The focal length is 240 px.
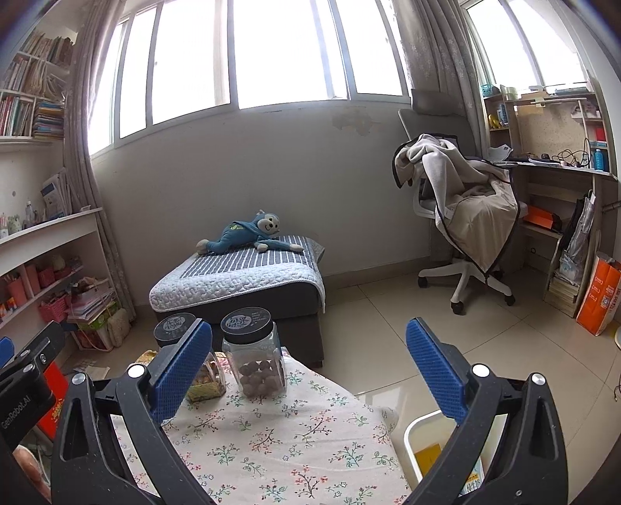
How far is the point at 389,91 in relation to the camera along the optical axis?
114.4cm

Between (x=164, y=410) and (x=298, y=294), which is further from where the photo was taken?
(x=298, y=294)

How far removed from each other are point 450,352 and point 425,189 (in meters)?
1.19

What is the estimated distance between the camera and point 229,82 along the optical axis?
97.4 centimetres

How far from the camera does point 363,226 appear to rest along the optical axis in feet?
4.30

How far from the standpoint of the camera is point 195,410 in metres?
0.36

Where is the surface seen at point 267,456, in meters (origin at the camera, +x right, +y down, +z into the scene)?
(-0.067, 0.314, 0.270)

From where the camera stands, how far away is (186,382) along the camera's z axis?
0.08m

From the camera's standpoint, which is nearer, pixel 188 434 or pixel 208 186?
pixel 188 434

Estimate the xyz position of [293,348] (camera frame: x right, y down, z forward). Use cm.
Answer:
(-5.7, 30.4, 73.6)

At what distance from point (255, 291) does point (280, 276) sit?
0.269ft

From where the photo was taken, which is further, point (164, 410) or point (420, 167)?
point (420, 167)

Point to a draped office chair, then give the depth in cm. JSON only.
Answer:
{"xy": [465, 209], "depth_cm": 77.2}

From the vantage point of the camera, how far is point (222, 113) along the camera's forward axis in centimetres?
102.4

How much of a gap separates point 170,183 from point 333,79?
3.515 feet

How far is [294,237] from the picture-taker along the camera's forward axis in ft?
3.53

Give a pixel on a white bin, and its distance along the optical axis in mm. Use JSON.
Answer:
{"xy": [422, 431], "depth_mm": 469}

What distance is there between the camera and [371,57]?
3.473ft

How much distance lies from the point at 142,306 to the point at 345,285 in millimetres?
1268
